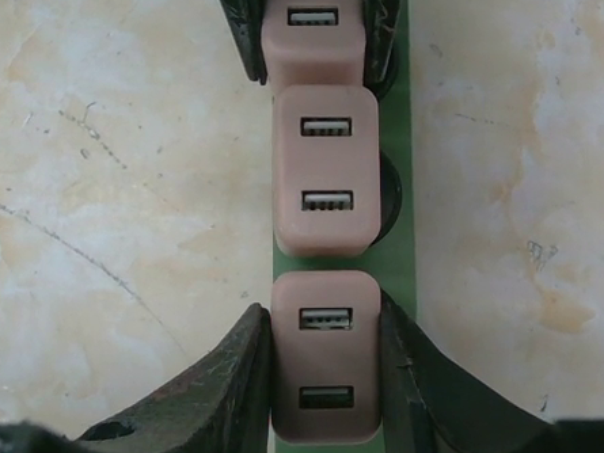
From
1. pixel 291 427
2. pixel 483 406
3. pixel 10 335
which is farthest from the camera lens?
pixel 10 335

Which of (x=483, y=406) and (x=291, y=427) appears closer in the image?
(x=483, y=406)

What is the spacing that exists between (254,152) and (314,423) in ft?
0.384

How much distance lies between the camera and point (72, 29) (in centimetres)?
22.6

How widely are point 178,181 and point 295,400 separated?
0.114m

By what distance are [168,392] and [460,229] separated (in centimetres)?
15.3

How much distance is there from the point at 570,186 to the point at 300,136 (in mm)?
132

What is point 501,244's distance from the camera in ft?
0.718

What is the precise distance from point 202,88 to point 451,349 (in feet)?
0.442

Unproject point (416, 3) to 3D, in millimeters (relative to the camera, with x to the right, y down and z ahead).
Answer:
(45, -87, 227)

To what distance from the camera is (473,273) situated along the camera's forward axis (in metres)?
0.218

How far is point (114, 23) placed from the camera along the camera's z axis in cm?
22.6

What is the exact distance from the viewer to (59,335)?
8.53 inches

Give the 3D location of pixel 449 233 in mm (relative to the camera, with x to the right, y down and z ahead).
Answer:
(56, 3, 219)

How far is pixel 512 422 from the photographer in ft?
0.241

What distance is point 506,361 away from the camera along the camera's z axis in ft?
0.705

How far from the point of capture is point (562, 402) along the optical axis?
0.214m

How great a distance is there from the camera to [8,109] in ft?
0.734

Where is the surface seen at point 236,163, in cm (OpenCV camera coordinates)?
(-2.4, -2.3, 22.2)

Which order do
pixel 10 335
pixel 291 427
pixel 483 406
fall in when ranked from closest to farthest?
pixel 483 406 → pixel 291 427 → pixel 10 335

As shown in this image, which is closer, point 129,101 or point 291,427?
point 291,427

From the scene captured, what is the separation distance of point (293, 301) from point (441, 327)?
100mm

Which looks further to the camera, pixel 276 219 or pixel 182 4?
pixel 182 4
